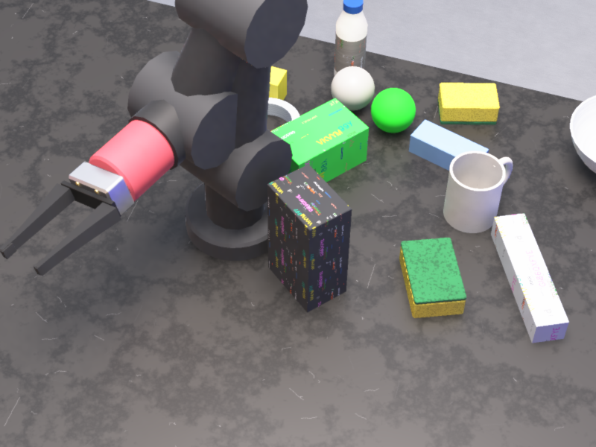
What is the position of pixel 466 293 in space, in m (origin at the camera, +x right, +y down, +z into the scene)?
(0.226, 0.093, 1.552)

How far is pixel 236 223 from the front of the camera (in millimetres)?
1566

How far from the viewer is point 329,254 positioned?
4.808 feet

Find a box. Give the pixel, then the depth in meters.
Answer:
(308, 237), 1.415 meters

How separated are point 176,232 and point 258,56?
366 millimetres

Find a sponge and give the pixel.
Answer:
[432, 278]

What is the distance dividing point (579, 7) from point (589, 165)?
76.85 inches

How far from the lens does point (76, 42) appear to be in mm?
1888

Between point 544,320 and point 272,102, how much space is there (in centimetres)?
54.8

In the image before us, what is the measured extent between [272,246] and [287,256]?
0.037 m

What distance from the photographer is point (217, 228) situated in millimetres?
1577

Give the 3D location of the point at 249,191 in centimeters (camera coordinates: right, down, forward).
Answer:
(-6.3, -4.1, 149.1)

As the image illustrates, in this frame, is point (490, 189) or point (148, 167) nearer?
point (148, 167)

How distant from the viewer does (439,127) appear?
5.621 ft

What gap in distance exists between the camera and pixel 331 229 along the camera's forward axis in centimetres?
142.9

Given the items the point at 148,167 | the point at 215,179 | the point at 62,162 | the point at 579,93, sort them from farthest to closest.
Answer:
the point at 579,93 → the point at 62,162 → the point at 215,179 → the point at 148,167

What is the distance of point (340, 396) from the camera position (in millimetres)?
1441

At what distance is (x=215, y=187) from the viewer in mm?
1499
